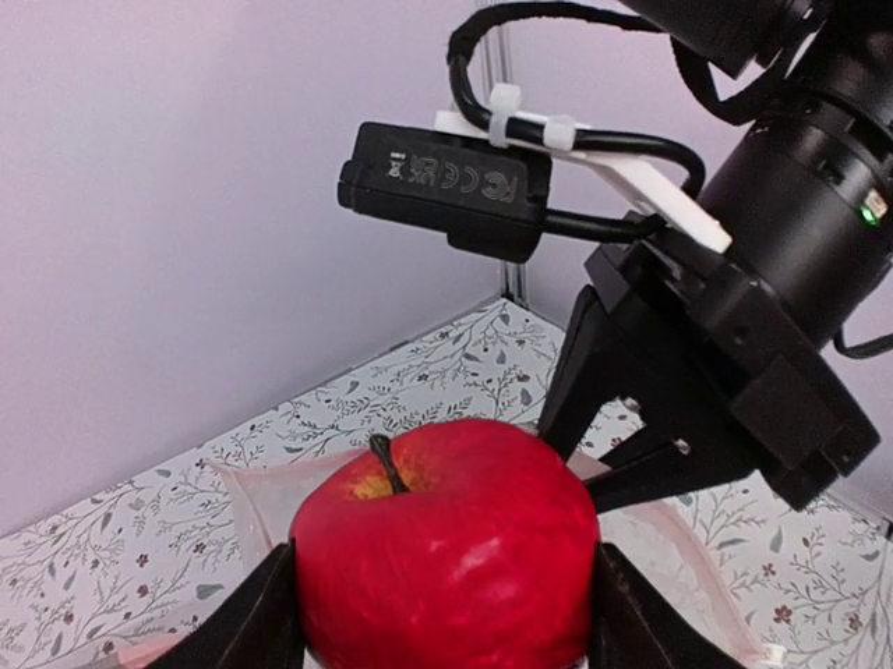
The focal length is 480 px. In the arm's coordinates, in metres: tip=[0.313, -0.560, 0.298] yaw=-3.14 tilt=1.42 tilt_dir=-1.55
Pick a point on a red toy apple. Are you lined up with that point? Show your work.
Red toy apple: at (447, 537)
Spot straight below the gripper: (444, 569)
Offset right in the picture ≈ 0.003 m
Offset up in the picture ≈ -0.006 m (measured in the arm's xy plane; from this camera angle, the point appears above the landing spot)
Picture right, in the arm's axes = (cos(yaw), sin(yaw)) = (cos(-3.14), sin(-3.14)) = (-1.000, -0.002)
Picture up, in the arm's axes = (-sin(yaw), cos(yaw)) = (0.002, -1.000)
Move = offset right × picture right + offset up × picture up = 0.003 × (-1.000, -0.002) + (-0.006) × (0.002, -1.000) = (-0.003, 0.006) m
Goal = tip + move = (0.313, -0.560) + (-0.003, 0.006) = (0.310, -0.554) m
Distance to move = √((-0.003)² + 0.006²) = 0.007 m
Lined up (within 0.02 m)? 0.007 < 0.02, so yes
